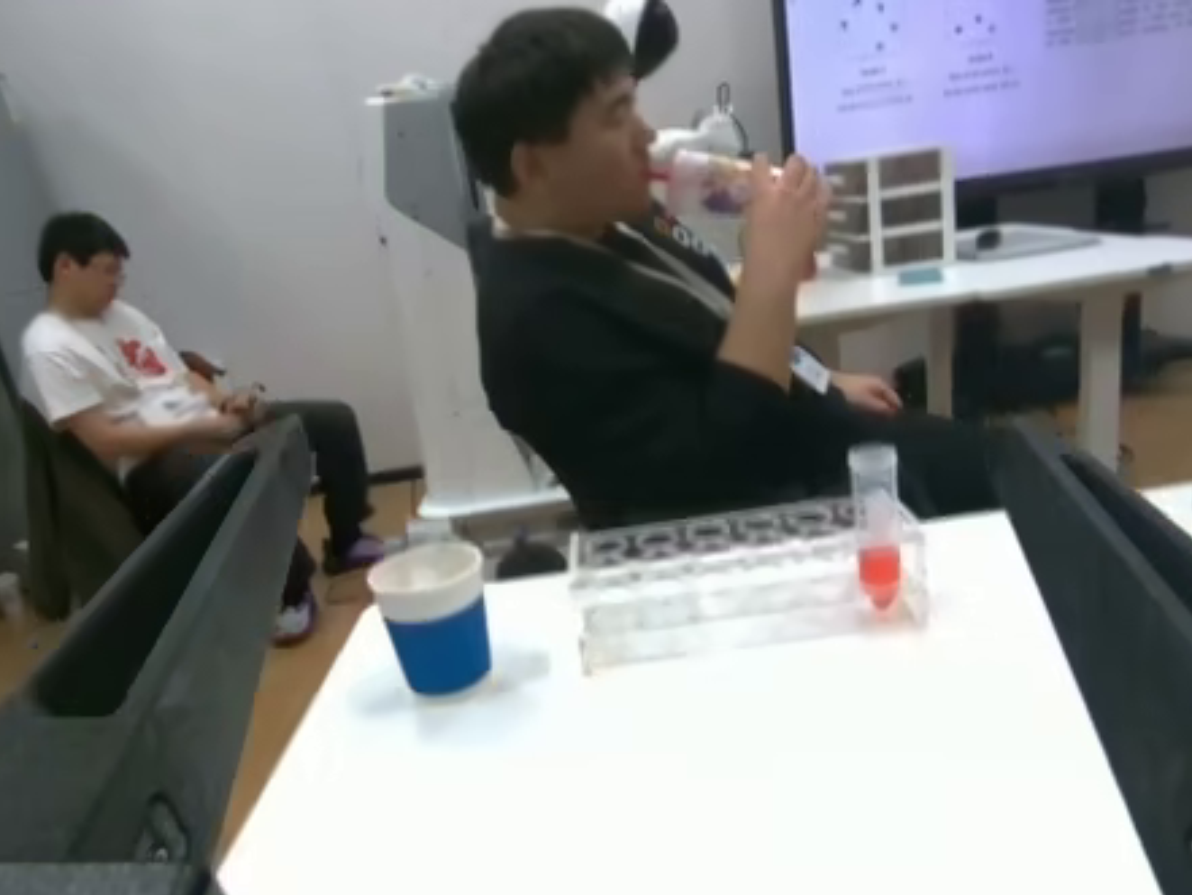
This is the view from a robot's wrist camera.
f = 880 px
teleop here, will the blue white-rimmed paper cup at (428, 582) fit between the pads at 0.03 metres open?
No.
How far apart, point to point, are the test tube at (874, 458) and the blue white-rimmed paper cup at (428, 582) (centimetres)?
31.1 centimetres.
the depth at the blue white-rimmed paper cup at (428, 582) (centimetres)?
60.6 centimetres.
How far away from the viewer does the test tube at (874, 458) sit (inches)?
22.4 inches.
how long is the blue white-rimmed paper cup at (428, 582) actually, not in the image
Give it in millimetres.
104 millimetres.
